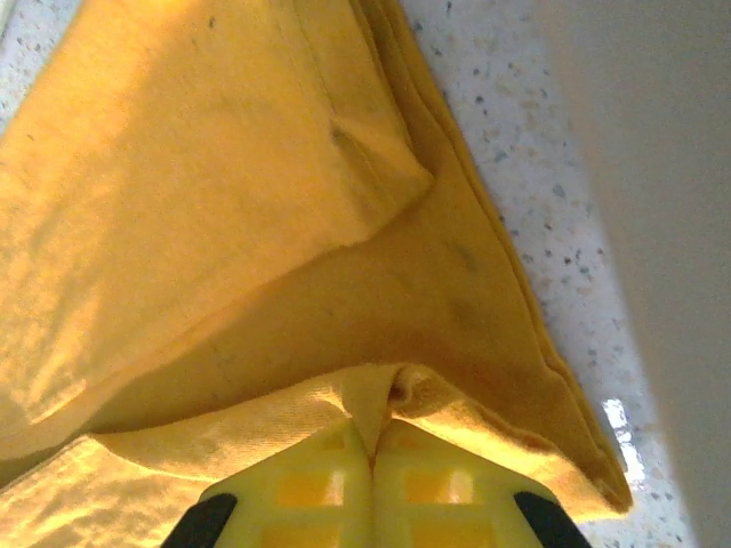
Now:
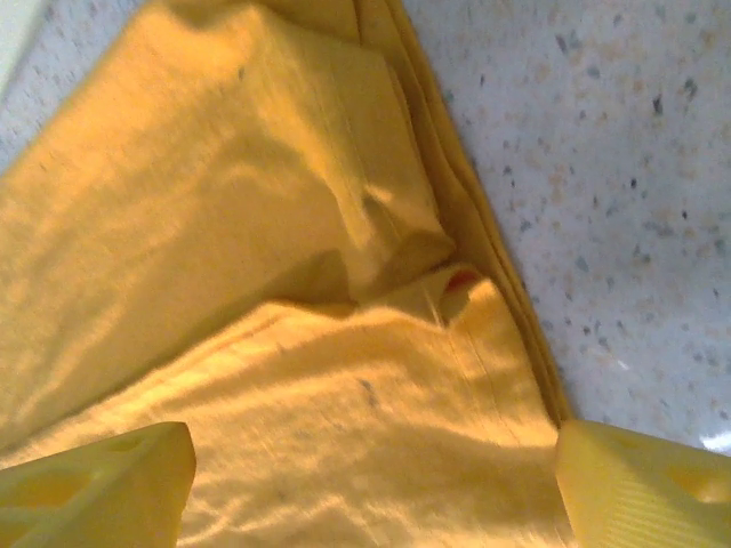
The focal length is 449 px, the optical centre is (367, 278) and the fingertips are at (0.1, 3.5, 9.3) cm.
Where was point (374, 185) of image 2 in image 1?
[341, 117]
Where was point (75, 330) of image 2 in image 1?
[75, 300]
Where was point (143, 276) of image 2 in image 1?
[134, 241]
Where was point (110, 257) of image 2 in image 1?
[101, 223]
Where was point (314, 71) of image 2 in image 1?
[277, 7]
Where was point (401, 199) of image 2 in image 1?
[373, 135]
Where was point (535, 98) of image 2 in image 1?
[501, 20]
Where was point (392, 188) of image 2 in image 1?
[361, 121]
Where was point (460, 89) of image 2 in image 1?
[427, 18]
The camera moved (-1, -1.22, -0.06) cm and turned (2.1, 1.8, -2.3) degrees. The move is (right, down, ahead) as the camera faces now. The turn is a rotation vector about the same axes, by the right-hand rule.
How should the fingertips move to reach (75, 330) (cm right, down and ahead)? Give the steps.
In image 1: (75, 300)
Lens distortion: small
Corrected for the turn = (75, 300) rotated by (-2.1, -1.8, 2.3) degrees = (53, 305)
Disparity in y = 305 - 330 = -25 px
Pixels from centre = 305 - 278 = 27 px
Depth = (focal length × move down - pixels from centre × move ahead) / disparity = (449 × (-1.22) - 27 × (-0.06)) / (-25) = (-547.78 - (-1.62)) / (-25) = -546.16 / (-25) = 21.8 cm
Right of the camera = (x - centre x) × depth / focal length = (75 - 367) × 21.8 / 449 = -14.2 cm
Down from the camera = (y - centre y) × depth / focal length = (330 - 278) × 21.8 / 449 = 2.5 cm
Offset = (right, down, depth) - fingertips = (-14.2, 2.5, 21.8) - (0.1, 3.5, 9.3) = (-14.3, -1.0, 12.5) cm
If I closed now, would that point be between the fingertips? no
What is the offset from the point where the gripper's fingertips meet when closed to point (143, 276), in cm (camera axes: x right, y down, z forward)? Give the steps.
In image 1: (134, 241)
Lens distortion: small
Corrected for the turn = (134, 241) rotated by (-2.1, -1.8, 2.3) degrees = (118, 247)
Disparity in y = 247 - 276 = -29 px
Pixels from centre = 247 - 278 = -31 px
Depth = (focal length × move down - pixels from centre × move ahead) / disparity = (449 × (-1.22) - (-31) × (-0.06)) / (-29) = (-547.78 - 1.86) / (-29) = -549.64 / (-29) = 19.0 cm
Right of the camera = (x - centre x) × depth / focal length = (143 - 367) × 19.0 / 449 = -9.5 cm
Down from the camera = (y - centre y) × depth / focal length = (276 - 278) × 19.0 / 449 = -0.1 cm
Offset = (right, down, depth) - fingertips = (-9.5, -0.1, 19.0) - (0.1, 3.5, 9.3) = (-9.6, -3.6, 9.7) cm
If I closed now, would that point be between the fingertips? no
